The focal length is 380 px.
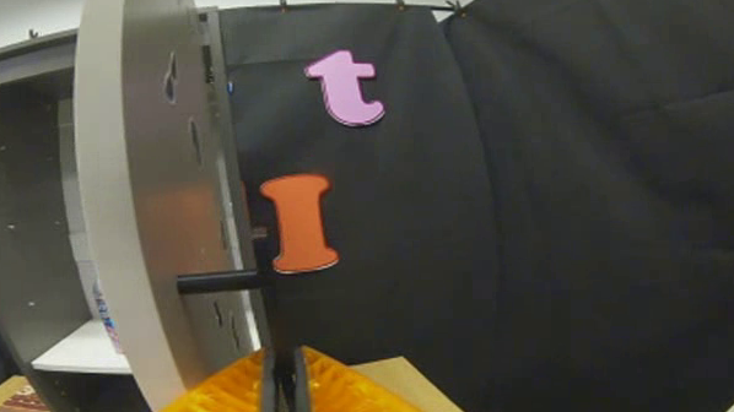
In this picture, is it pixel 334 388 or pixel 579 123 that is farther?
pixel 579 123

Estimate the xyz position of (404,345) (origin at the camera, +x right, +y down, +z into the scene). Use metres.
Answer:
(0.126, 0.445, 0.996)

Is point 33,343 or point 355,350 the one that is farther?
point 355,350

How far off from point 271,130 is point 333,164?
19.1cm

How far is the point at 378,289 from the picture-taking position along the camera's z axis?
38.65 inches

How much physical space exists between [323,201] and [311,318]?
1.153ft

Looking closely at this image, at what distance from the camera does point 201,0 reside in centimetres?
96.5

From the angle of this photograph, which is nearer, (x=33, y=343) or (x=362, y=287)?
(x=33, y=343)

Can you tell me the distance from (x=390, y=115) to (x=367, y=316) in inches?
24.51

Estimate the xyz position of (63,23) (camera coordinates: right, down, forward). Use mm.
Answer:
(-926, -724, 741)

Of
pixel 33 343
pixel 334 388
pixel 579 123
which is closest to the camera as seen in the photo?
pixel 334 388

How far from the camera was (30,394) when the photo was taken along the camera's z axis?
1.599 ft

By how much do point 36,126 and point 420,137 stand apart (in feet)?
3.04

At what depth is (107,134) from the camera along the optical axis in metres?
0.08

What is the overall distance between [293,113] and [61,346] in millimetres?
829

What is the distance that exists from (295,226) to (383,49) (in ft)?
2.10

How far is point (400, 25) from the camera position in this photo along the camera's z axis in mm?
1029

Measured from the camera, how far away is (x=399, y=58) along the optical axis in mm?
1017

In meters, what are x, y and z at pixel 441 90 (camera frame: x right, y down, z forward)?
(0.236, -0.383, 1.032)

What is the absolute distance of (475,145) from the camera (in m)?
1.05

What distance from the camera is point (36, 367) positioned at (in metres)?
0.32

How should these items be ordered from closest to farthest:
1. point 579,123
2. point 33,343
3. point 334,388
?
point 334,388 < point 33,343 < point 579,123

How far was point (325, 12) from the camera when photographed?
983 mm
